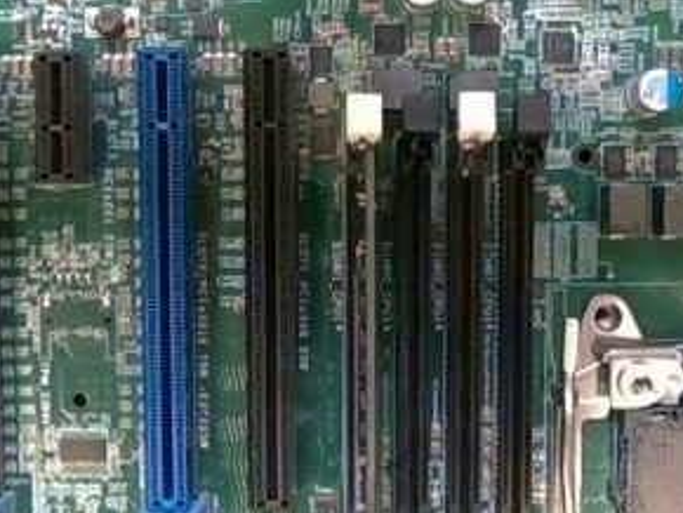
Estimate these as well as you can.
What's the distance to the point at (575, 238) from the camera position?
18.8 cm

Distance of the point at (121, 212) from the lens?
18.7 cm

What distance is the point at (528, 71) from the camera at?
18.7 cm

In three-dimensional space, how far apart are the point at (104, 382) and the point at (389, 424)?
5.9 cm

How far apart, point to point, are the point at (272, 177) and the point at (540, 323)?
6.1 cm

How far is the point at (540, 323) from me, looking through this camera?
18.9 cm

